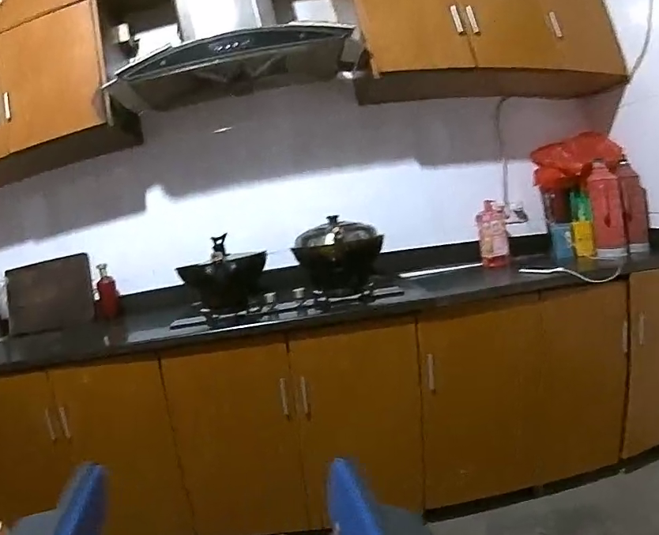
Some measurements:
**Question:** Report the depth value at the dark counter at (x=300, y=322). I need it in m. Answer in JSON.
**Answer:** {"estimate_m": 1.37}

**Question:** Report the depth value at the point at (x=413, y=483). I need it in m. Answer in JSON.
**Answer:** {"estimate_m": 1.44}

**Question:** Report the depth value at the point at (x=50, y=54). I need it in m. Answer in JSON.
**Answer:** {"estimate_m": 1.46}

